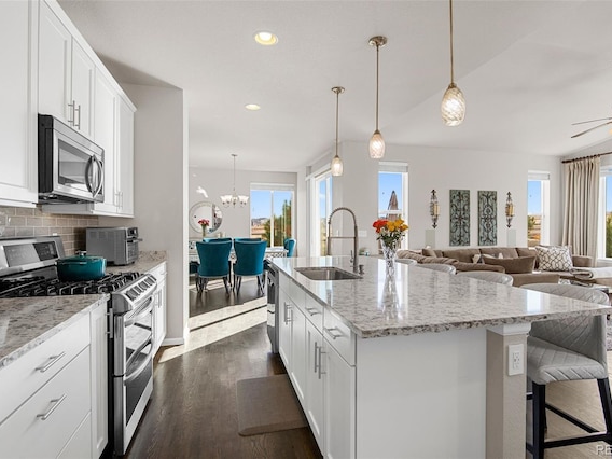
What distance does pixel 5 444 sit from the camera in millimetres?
1043

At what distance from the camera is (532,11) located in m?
2.37

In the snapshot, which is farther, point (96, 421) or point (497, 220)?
point (497, 220)

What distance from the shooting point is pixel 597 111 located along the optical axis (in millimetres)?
5142

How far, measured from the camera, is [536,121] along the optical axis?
5537 millimetres

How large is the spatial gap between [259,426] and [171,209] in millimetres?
2332

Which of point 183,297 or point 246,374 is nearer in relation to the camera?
point 246,374

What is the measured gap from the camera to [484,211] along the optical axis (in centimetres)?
681

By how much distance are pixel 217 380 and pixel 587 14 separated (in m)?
4.66

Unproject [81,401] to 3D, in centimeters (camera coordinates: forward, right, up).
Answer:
(156, -96, -74)

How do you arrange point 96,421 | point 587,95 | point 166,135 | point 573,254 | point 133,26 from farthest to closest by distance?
1. point 573,254
2. point 587,95
3. point 166,135
4. point 133,26
5. point 96,421

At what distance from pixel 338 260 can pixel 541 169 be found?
5.99m

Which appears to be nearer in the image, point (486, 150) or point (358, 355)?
point (358, 355)

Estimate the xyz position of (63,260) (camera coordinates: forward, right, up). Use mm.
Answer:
(2188, -1460, -185)

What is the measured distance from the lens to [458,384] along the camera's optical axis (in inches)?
57.9

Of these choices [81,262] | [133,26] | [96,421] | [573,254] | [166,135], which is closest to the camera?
[96,421]

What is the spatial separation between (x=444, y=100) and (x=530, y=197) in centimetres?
654

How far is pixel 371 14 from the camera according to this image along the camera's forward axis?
7.96 feet

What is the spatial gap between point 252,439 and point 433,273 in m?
1.70

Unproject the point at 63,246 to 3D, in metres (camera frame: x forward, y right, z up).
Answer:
(2.72, -1.82, -0.13)

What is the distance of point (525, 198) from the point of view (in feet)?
22.9

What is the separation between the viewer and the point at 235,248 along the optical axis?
6.04 m

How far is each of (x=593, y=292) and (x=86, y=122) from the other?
3282mm
